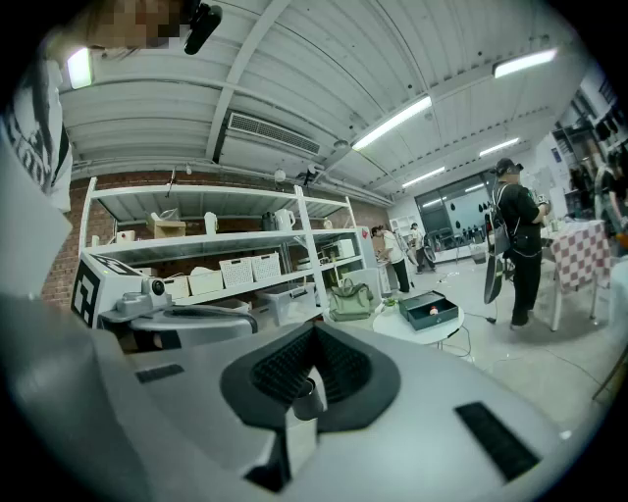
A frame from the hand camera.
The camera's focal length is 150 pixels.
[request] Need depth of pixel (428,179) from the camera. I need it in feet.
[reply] Close to 13.1 ft.
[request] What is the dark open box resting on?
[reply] The dark open box is resting on a small white table.
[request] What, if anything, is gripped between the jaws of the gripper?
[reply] Nothing that can be seen
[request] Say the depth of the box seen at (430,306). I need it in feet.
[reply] 2.1 ft.
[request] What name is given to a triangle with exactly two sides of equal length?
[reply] It is called an isosceles triangle.
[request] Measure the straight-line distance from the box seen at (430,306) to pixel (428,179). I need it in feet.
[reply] The distance is about 17.4 ft.
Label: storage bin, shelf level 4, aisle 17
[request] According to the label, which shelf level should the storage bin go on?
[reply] The storage bin should go on shelf level 4.
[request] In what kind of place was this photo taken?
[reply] It was taken indoors, in a large room with shelving, a pale floor and strip lights on the ceiling.
